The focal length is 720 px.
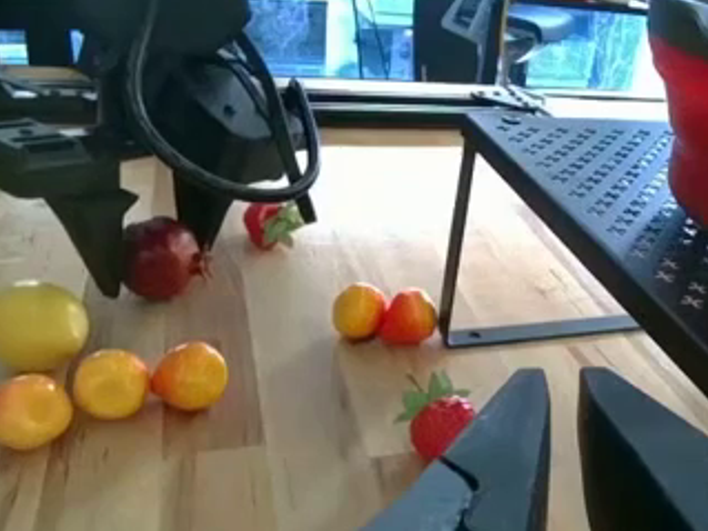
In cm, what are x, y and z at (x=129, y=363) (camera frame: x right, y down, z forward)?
(-9.9, 4.4, 35.3)

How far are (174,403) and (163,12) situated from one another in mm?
183

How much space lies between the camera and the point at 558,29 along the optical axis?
3.15m

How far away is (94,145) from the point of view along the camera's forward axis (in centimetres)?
37.9

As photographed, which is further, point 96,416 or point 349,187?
point 349,187

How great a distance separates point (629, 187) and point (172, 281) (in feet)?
0.88

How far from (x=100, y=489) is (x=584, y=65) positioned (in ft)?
11.16

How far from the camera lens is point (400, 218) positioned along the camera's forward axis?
570mm

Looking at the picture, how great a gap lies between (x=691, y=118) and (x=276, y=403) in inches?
9.48

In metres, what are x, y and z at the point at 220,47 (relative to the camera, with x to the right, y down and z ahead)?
(-0.065, -0.112, 0.390)

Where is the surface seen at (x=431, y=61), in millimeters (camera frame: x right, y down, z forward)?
(373, -962, 3386)

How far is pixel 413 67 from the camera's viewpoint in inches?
135.48

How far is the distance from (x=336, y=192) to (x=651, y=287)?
42.4 cm

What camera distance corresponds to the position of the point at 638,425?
0.257 ft

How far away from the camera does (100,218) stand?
39.6 centimetres

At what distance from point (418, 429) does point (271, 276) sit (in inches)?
7.29

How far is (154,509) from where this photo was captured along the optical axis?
0.31 meters

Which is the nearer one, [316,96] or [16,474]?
[16,474]

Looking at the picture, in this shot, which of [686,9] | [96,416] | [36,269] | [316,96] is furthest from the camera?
[316,96]

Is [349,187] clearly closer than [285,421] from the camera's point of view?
No

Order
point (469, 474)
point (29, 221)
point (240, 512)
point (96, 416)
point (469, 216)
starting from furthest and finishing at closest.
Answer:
point (469, 216) → point (29, 221) → point (96, 416) → point (240, 512) → point (469, 474)

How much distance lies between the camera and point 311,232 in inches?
21.32

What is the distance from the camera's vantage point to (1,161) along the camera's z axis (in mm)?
348
